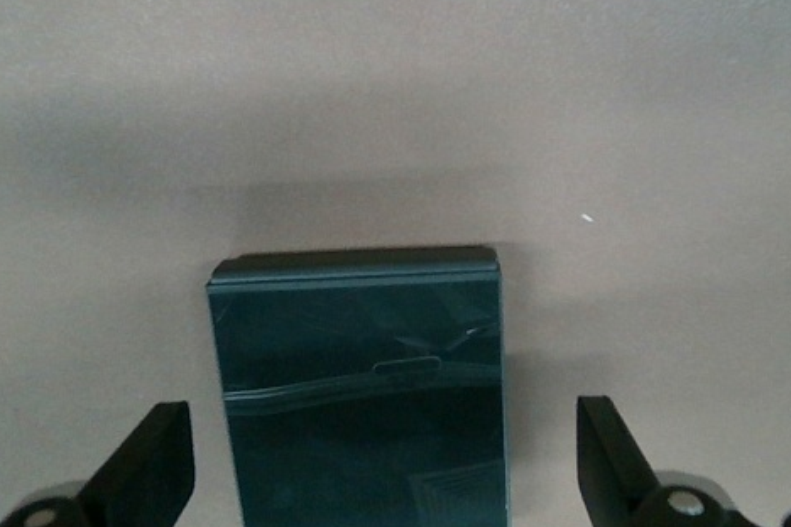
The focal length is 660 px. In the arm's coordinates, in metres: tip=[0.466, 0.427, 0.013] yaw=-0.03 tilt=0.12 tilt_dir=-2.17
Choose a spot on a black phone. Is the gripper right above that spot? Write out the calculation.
Black phone: pixel (360, 401)
Going straight down, the gripper lands at: (385, 410)
Offset right in the picture ≈ -0.006 m
Offset up in the picture ≈ 0.003 m
Picture right, in the arm's axes = (cos(yaw), sin(yaw)) = (cos(-0.03), sin(-0.03)) = (1.000, -0.030)
Picture up, in the arm's axes = (-sin(yaw), cos(yaw)) = (0.030, 1.000)
Move = offset right × picture right + offset up × picture up = -0.006 × (1.000, -0.030) + 0.003 × (0.030, 1.000) = (-0.006, 0.003) m
New position = tip + move = (0.466, 0.427) + (-0.006, 0.003) = (0.460, 0.430) m
Distance to move = √((-0.006)² + 0.003²) = 0.007 m
Lined up (within 0.02 m)? 0.007 < 0.02, so yes
